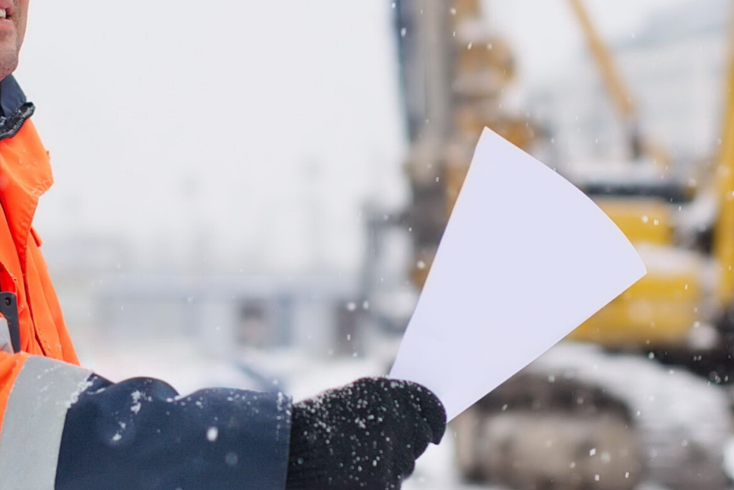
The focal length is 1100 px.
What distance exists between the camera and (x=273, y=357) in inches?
551

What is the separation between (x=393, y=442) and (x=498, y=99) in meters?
6.16

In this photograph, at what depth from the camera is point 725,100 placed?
20.6 ft

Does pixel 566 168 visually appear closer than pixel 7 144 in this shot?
No

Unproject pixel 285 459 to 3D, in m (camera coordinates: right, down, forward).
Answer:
(-0.08, 0.20, 1.06)

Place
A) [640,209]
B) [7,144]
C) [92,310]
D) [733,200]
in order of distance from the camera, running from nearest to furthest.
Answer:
[7,144], [733,200], [640,209], [92,310]

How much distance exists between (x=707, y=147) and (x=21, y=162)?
671cm

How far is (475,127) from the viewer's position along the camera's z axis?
22.7ft

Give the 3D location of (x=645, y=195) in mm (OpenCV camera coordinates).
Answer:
(1981, -351, 7968)

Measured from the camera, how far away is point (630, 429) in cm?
632

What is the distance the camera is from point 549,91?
28110 mm

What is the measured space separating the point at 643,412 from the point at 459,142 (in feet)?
6.39

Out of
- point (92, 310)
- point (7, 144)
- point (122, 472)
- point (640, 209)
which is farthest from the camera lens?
point (92, 310)

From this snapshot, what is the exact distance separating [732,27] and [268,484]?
565cm

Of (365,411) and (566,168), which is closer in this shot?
(365,411)

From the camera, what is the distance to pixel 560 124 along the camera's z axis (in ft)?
32.5

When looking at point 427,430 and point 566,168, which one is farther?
point 566,168

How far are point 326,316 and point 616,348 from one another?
10.4 meters

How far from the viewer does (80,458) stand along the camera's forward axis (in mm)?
1025

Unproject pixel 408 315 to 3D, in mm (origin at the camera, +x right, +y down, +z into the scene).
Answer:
(270, 467, 7361)

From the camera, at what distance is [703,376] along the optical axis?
6869mm

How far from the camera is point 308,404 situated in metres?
1.13

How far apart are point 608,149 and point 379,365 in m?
12.0
